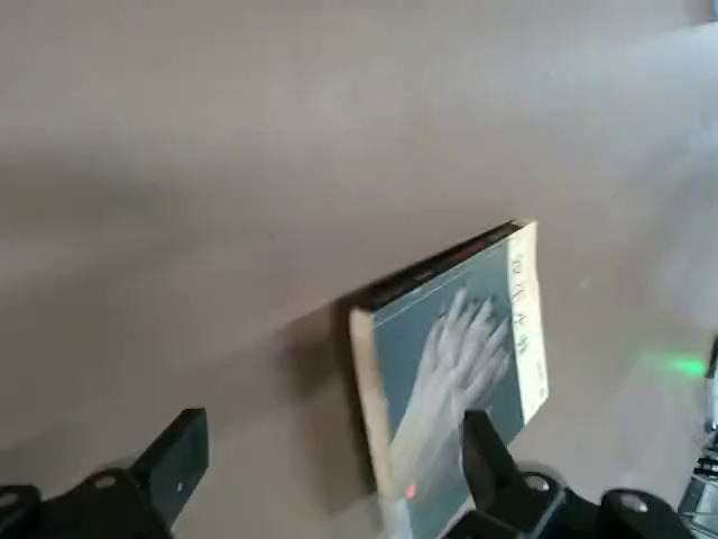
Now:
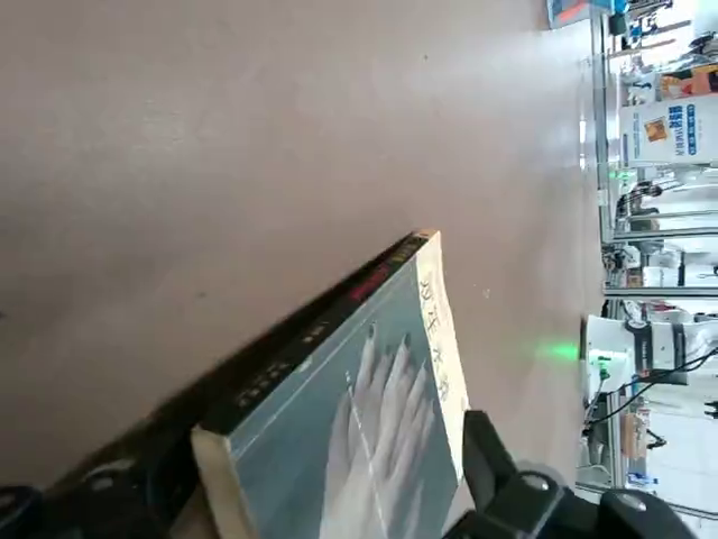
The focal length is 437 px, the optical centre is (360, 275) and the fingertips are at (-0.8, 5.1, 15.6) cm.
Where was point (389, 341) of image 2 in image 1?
[478, 295]
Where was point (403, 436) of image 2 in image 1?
[480, 366]
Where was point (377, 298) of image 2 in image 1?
[472, 261]
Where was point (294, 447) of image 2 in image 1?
[403, 338]
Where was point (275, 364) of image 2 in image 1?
[398, 287]
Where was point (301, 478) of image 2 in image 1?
[405, 358]
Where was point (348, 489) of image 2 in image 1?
[432, 381]
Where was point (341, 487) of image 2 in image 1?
[428, 378]
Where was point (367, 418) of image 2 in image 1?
[452, 341]
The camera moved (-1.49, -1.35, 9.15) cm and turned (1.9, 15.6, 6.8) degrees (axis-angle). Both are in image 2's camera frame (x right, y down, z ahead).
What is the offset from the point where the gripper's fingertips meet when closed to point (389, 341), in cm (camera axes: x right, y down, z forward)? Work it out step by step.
Same point in image 1: (478, 295)
Lens distortion: small
Without the rotation = (478, 295) rotated by (-1.9, -15.6, -6.8) degrees = (359, 302)
Parallax in y = 302 − 341 = -39 px
Pixels from centre = 302 − 275 = 27 px
Depth = (focal length × move down − pixels from centre × move ahead) ÷ parallax = (437 × (-1.35) − 27 × 9.15) ÷ (-39) = (-589.95 − 247.05) ÷ (-39) = -837 ÷ (-39) = 21.5 cm
Right of the camera = (x − centre x) × depth ÷ focal length = (389 − 360) × 21.5 ÷ 437 = 1.4 cm
Down from the camera = (y − centre y) × depth ÷ focal length = (341 − 275) × 21.5 ÷ 437 = 3.2 cm
Offset = (right, down, depth) − fingertips = (1.4, 3.2, 21.5) − (-0.8, 5.1, 15.6) = (2.2, -1.9, 5.9) cm
Would closing now pinch that exact spot? no
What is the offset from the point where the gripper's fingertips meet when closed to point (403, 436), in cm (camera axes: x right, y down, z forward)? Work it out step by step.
Same point in image 1: (480, 366)
Lens distortion: small
Without the rotation = (480, 366) rotated by (-1.9, -15.6, -6.8) degrees = (369, 370)
Parallax in y = 370 − 436 = -66 px
Pixels from centre = 370 − 275 = 95 px
Depth = (focal length × move down − pixels from centre × move ahead) ÷ parallax = (437 × (-1.35) − 95 × 9.15) ÷ (-66) = (-589.95 − 869.25) ÷ (-66) = -1459.2 ÷ (-66) = 22.1 cm
Right of the camera = (x − centre x) × depth ÷ focal length = (403 − 360) × 22.1 ÷ 437 = 2.2 cm
Down from the camera = (y − centre y) × depth ÷ focal length = (436 − 275) × 22.1 ÷ 437 = 8.1 cm
Offset = (right, down, depth) − fingertips = (2.2, 8.1, 22.1) − (-0.8, 5.1, 15.6) = (3.0, 3.0, 6.5) cm
Would closing now pinch that exact spot? no
